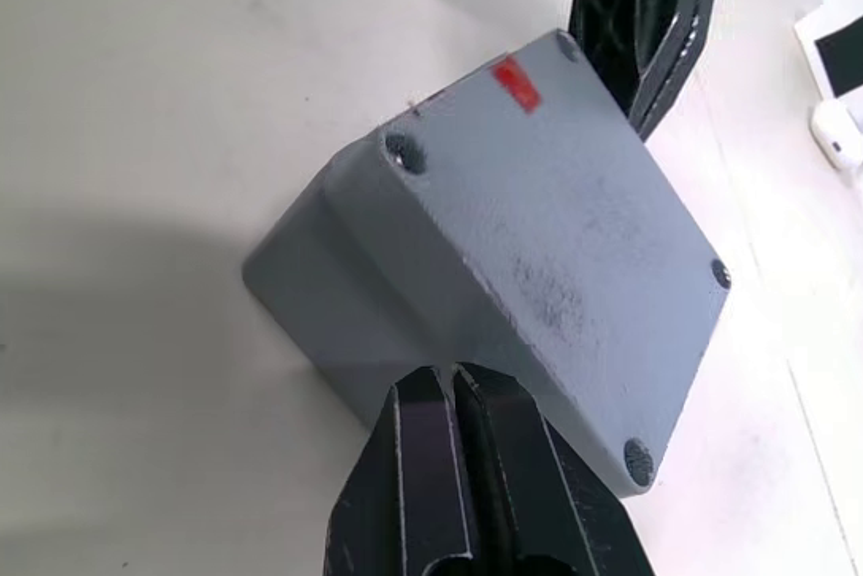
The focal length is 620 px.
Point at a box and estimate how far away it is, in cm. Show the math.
Position in the image: (349, 299)
Edge pixels: (382, 124), (644, 491)
Size in pixels = √((644 - 382)² + (491 - 124)²) = 451 px
True size ≈ 7.3 cm
Depth = focal length · true size / size in pixels = 620 · 7.3 / 451 = 10.0 cm
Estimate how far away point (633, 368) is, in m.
0.11
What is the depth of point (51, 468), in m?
0.10
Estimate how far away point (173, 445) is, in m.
0.11
